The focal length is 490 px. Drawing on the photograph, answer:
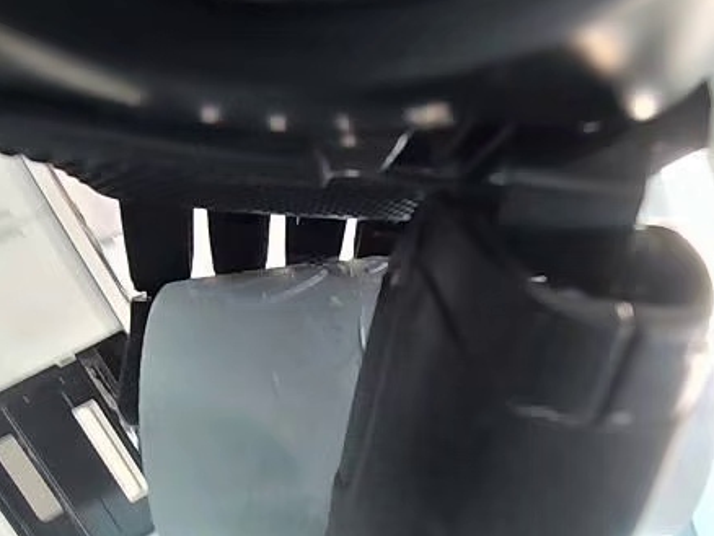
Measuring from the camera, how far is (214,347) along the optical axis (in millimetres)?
94

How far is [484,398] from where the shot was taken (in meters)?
0.060

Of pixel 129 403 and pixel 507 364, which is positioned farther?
pixel 129 403

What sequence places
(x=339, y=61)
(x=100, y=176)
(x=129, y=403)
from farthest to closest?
1. (x=129, y=403)
2. (x=100, y=176)
3. (x=339, y=61)

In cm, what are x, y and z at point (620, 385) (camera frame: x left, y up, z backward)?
(-3.4, -1.5, -6.6)

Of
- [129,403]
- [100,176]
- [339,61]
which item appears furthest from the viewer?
[129,403]

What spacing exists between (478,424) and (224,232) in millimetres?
90

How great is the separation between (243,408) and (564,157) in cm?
6.5

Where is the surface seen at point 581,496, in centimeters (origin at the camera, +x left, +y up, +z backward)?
(-3.1, -3.2, -6.9)

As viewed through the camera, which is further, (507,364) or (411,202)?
(411,202)

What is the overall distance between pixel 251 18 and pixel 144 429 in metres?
0.075

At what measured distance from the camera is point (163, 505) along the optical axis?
90mm

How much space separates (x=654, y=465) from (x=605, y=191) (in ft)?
0.136

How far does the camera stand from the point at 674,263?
6.8 cm

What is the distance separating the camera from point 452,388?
0.200 ft

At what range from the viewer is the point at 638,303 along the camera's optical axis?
0.065 metres

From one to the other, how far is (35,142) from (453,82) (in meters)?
0.049

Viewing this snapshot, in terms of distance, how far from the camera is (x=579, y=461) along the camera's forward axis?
0.223 feet

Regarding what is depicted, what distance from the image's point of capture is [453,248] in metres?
0.060

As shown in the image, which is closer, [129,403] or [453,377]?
[453,377]

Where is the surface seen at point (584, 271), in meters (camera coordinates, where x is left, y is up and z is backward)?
(-0.026, -0.001, -0.061)

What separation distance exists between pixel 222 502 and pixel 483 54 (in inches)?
3.26

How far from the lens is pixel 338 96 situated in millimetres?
56
